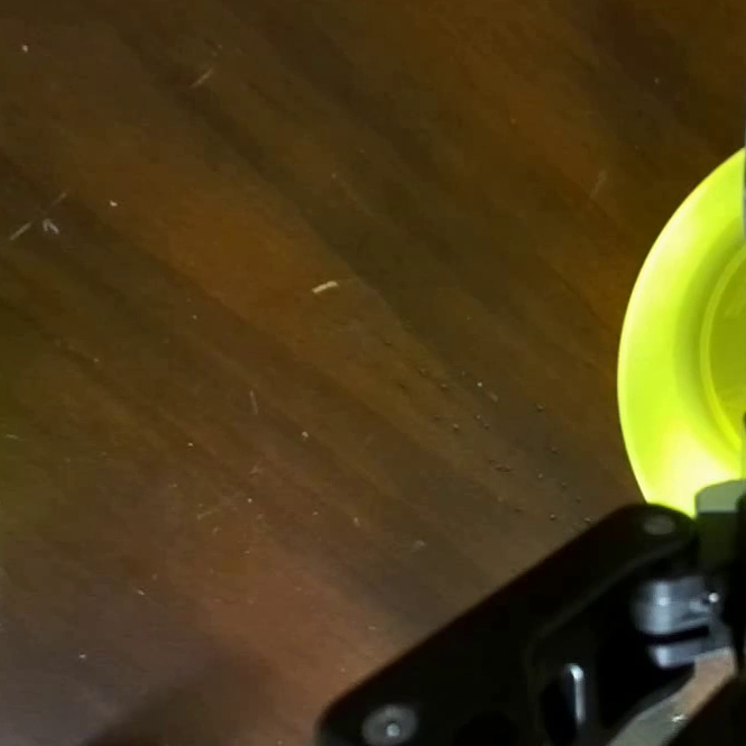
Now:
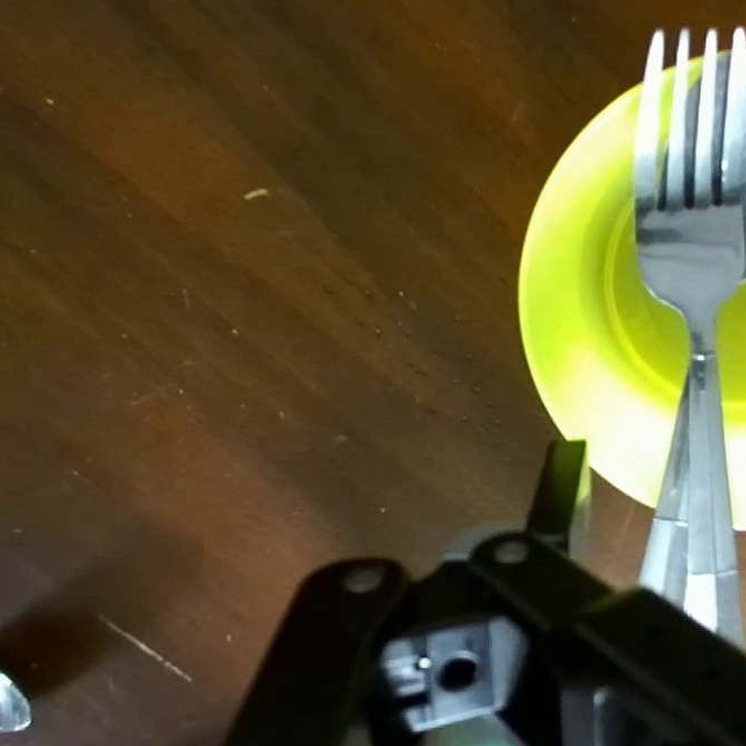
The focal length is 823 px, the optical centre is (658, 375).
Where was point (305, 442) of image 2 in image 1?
[381, 550]
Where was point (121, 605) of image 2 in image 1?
[189, 734]
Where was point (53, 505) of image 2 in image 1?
[117, 628]
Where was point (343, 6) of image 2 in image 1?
[413, 84]
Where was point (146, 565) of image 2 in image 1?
[214, 690]
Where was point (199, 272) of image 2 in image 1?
[266, 372]
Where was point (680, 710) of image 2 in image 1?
on the gripper
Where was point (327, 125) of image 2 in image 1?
[398, 210]
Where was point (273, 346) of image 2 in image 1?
[345, 447]
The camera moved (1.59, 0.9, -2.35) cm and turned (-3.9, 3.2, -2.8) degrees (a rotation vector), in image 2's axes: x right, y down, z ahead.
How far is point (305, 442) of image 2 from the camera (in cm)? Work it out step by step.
Match in image 1: (381, 550)
Lens distortion: small
Corrected for the turn = (381, 550) rotated by (3.9, -3.2, 2.8) degrees = (325, 480)
Disparity in y = 480 - 442 = 38 px
Pixels from centre = 480 - 375 = 105 px
Depth = (focal length × move down - pixels from centre × move ahead) / disparity = (823 × 0.9 - 105 × (-2.35)) / 38 = (740.7 - (-246.75)) / 38 = 987.45 / 38 = 26.0 cm
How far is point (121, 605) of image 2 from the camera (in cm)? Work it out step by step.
Match in image 1: (189, 734)
Lens distortion: small
Corrected for the turn = (189, 734) rotated by (3.9, -3.2, 2.8) degrees = (124, 656)
Disparity in y = 656 - 605 = 51 px
Pixels from centre = 656 - 375 = 281 px
Depth = (focal length × move down - pixels from centre × move ahead) / disparity = (823 × 0.9 - 281 × (-2.35)) / 51 = (740.7 - (-660.35)) / 51 = 1401.05 / 51 = 27.5 cm
